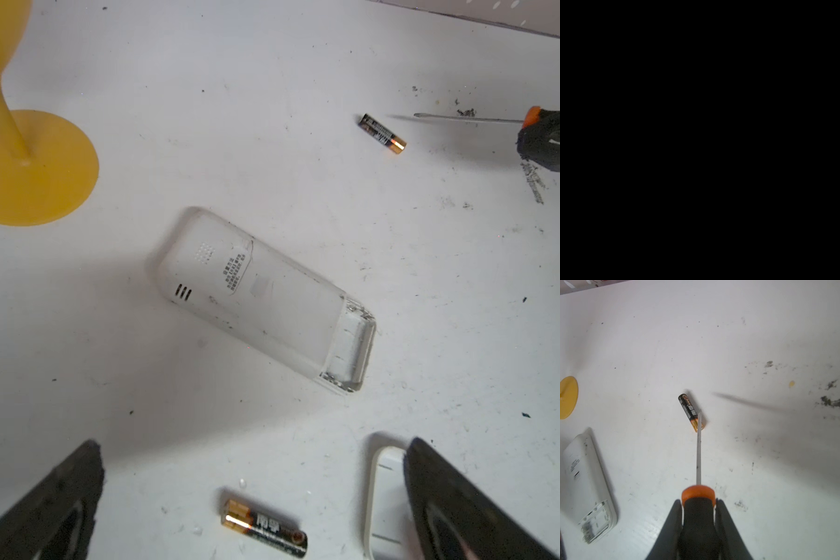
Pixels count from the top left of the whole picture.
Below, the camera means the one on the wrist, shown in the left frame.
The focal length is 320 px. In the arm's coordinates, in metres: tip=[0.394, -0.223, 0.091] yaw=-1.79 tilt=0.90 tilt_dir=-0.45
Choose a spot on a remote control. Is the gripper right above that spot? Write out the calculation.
Remote control: pixel (266, 300)
Where the gripper would land: (207, 438)
Error right in the picture: about 0.027 m
Error up in the picture: about 0.067 m
Picture right, in the arm's axes = (cos(yaw), sin(yaw)) = (cos(-1.79), sin(-1.79)) = (-0.217, -0.976)
Picture up, in the arm's axes = (-sin(yaw), cos(yaw)) = (0.976, -0.217)
Move = error right * picture right + error up * picture up = 0.027 * (-0.217, -0.976) + 0.067 * (0.976, -0.217) = (0.060, -0.041) m
New position = tip + move = (0.394, -0.223) + (0.060, -0.041) = (0.454, -0.264) m
Distance to move = sqrt(0.060^2 + (-0.041)^2) = 0.073 m
Lined up (within 0.02 m)? 0.073 >= 0.02, so no
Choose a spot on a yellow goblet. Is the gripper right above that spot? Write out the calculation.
Yellow goblet: pixel (23, 167)
Where the gripper would land: (207, 438)
Error right in the picture: about -0.112 m
Error up in the picture: about 0.132 m
Picture right, in the arm's axes = (cos(yaw), sin(yaw)) = (cos(-1.79), sin(-1.79)) = (-0.217, -0.976)
Picture up, in the arm's axes = (-sin(yaw), cos(yaw)) = (0.976, -0.217)
Move = error right * picture right + error up * picture up = -0.112 * (-0.217, -0.976) + 0.132 * (0.976, -0.217) = (0.153, 0.081) m
New position = tip + move = (0.394, -0.223) + (0.153, 0.081) = (0.547, -0.142) m
Distance to move = sqrt(0.153^2 + 0.081^2) = 0.173 m
Lined up (within 0.02 m)? 0.173 >= 0.02, so no
